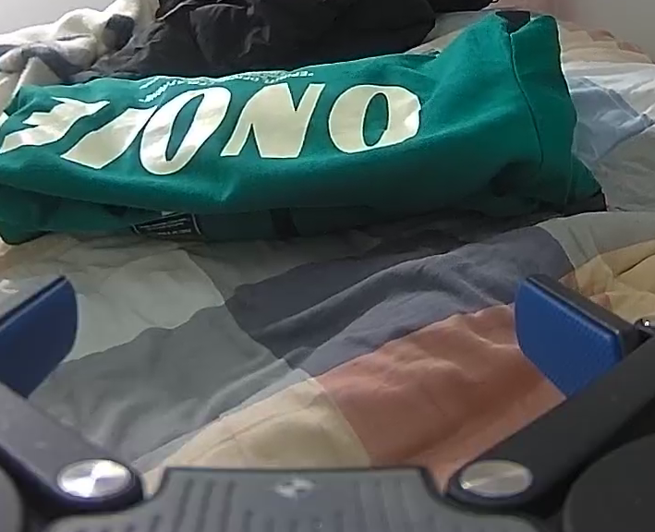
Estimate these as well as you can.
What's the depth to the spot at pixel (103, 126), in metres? Approximately 0.506 m.
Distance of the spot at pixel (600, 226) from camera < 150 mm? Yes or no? No
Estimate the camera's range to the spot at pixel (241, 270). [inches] Looks like 18.6 in.
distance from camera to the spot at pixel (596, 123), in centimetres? Close to 52.9 cm.
